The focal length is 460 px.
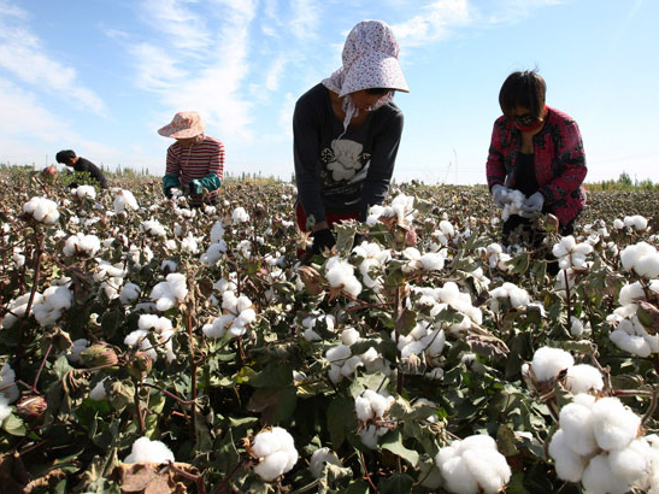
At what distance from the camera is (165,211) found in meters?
3.72

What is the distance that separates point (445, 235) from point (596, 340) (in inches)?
43.8

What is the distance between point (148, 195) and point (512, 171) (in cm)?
374

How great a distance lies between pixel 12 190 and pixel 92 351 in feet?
21.1

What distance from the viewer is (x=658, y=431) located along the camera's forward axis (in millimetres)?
1025

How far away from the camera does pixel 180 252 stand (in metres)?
2.00

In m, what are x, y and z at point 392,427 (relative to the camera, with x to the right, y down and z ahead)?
(0.14, 0.40, 1.01)

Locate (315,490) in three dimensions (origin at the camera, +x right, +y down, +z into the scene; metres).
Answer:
(-0.04, 0.62, 1.17)

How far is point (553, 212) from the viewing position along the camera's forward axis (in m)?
3.74

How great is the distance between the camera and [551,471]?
116cm

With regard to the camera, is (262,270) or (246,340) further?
(262,270)

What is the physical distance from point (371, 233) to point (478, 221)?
397 cm

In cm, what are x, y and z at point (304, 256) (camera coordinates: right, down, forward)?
(-12, 4, 215)

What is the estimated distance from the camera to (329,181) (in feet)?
11.5

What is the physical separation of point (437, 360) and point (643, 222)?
1.90 meters

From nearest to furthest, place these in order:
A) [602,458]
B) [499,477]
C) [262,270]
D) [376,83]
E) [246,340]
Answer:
1. [602,458]
2. [499,477]
3. [246,340]
4. [262,270]
5. [376,83]

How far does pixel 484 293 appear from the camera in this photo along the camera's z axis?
1527 mm

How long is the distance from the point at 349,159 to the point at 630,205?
8005mm

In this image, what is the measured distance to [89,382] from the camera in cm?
113

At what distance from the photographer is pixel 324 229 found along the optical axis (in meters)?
2.78

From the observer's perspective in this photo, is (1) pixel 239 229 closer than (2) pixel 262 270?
No

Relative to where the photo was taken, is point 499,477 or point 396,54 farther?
point 396,54

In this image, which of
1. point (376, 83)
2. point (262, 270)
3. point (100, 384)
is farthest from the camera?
point (376, 83)
